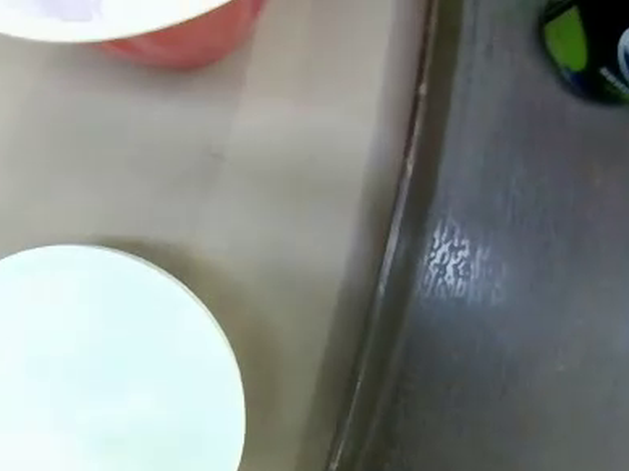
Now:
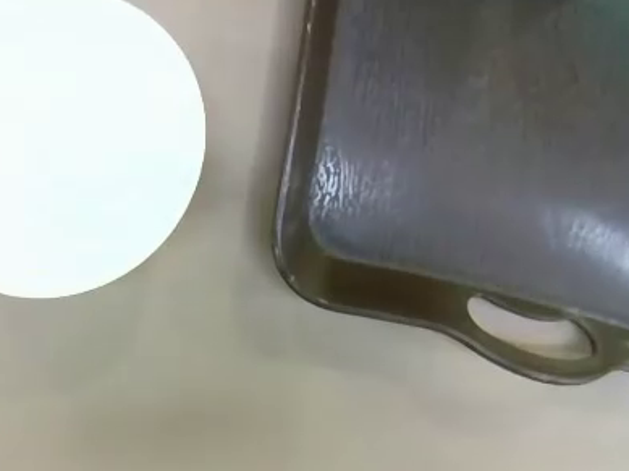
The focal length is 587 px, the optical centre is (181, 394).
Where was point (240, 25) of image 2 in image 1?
[312, 256]
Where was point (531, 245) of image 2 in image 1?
out of view
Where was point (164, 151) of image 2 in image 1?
[203, 450]
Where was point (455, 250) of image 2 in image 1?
out of view
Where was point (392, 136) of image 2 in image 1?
[468, 389]
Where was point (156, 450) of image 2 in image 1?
out of view
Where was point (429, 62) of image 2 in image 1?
[523, 302]
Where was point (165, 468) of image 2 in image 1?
out of view
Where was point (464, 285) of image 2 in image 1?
out of view
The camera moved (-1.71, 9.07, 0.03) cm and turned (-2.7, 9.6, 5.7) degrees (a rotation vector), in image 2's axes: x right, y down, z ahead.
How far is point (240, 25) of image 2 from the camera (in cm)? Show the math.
Same point in image 1: (312, 256)
Lens distortion: too large to triangulate
Depth by eye ≈ 21.1 cm
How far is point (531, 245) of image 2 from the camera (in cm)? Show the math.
Same point in image 1: out of view, so can't triangulate
Depth by eye ≈ 24.6 cm
